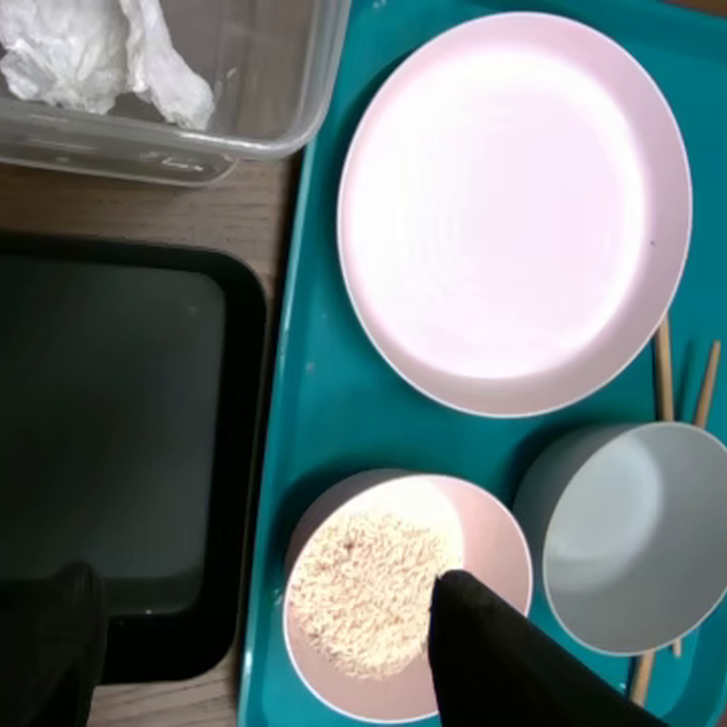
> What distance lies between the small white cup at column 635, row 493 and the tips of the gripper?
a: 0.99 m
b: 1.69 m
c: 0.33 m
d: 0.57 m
c
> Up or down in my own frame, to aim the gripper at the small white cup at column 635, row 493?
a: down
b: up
a
